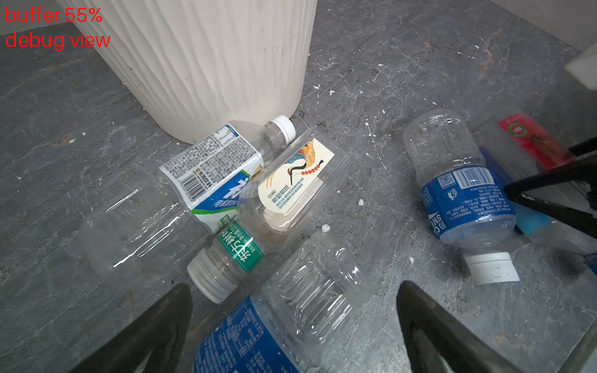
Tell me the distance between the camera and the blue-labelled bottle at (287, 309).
Around 14.6 cm.

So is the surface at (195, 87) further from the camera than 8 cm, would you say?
Yes.

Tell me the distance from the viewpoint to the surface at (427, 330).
Around 7.7 cm.

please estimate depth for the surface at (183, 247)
Around 17.9 cm.

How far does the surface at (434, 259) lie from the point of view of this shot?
Around 22.5 cm.

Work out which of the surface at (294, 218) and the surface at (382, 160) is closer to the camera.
The surface at (294, 218).

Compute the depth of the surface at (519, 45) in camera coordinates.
Around 40.7 cm.

